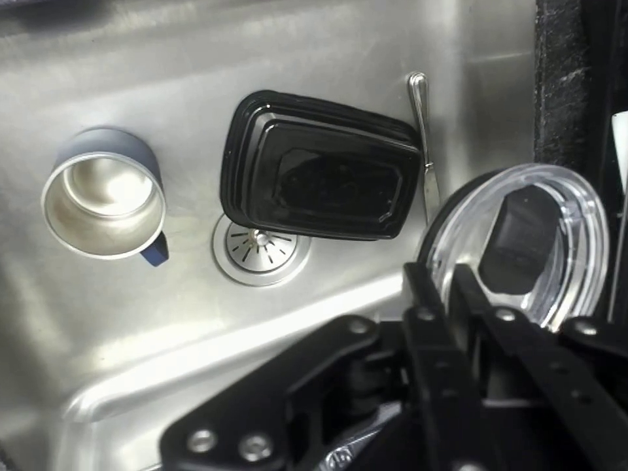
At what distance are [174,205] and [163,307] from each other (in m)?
0.126

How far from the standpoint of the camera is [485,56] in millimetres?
485

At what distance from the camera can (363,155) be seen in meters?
0.504

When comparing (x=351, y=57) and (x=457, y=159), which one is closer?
(x=351, y=57)

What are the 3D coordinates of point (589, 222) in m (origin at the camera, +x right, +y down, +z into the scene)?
(0.113, -0.005, 0.188)

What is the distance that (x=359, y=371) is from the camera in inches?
4.62

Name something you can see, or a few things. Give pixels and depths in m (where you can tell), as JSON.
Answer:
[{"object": "knife", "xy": [422, 131], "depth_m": 0.563}, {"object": "drain", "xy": [260, 252], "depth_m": 0.576}, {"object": "black food container", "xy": [328, 176], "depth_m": 0.502}, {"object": "dark blue thermocup", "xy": [104, 202], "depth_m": 0.493}, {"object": "clear round lid", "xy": [519, 252]}]

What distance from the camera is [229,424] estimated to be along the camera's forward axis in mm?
89

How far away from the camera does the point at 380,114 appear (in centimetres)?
54.4

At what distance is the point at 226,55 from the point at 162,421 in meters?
0.423

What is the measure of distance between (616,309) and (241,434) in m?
0.495

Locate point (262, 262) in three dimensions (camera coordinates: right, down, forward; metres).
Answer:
(-0.061, 0.033, 0.583)

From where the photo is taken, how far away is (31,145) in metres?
0.461

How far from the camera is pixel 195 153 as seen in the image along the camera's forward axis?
0.507 metres

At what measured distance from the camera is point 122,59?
45.3cm

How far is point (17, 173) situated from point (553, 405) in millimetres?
503

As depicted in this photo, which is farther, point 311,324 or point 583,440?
point 311,324

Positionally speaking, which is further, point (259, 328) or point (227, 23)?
point (259, 328)
